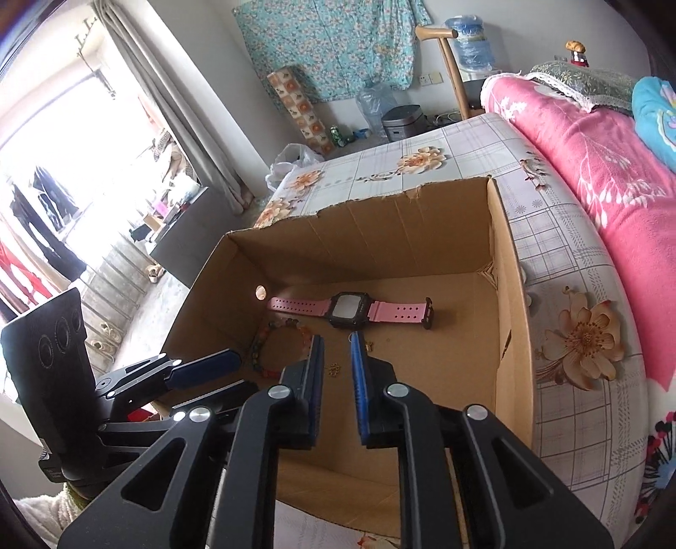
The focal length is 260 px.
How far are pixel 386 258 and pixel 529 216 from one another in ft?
0.615

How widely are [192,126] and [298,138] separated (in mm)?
875

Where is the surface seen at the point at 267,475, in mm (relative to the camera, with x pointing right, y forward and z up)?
(-16, 48, -47)

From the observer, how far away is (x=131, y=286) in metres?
1.914

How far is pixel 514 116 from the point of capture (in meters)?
0.378

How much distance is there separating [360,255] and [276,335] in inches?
5.75

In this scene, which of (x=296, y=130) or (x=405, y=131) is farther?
(x=296, y=130)

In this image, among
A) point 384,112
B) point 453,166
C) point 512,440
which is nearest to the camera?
point 512,440

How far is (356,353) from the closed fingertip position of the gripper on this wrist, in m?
0.029

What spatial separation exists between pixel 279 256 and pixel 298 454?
22.5cm

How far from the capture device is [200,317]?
26.3 centimetres

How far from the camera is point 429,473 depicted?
4.4 centimetres

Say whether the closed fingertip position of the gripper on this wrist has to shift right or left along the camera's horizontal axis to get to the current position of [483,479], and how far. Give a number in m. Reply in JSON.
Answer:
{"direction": "right", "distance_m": 0.033}

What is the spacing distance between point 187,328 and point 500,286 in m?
0.308

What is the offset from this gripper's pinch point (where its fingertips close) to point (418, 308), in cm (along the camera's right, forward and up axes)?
(7.8, 10.6, 0.8)

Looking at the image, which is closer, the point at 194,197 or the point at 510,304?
the point at 510,304

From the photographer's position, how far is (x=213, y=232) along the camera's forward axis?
1.518 meters

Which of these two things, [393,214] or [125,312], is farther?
[125,312]

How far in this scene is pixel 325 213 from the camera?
23.8 centimetres

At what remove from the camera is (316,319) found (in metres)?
0.304

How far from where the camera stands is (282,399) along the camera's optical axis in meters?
0.074

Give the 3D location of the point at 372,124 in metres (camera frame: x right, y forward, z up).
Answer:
(0.271, 1.621, 1.111)

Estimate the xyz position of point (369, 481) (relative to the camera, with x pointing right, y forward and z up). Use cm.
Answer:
(2.9, 16.8, -16.9)

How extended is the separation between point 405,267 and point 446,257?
4.7cm

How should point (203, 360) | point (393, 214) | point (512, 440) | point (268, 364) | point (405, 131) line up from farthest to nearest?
point (405, 131)
point (268, 364)
point (393, 214)
point (203, 360)
point (512, 440)

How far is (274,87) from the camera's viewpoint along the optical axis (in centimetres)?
148.3

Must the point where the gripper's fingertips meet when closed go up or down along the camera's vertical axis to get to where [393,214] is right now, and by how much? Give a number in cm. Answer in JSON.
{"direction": "up", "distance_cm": 9.3}
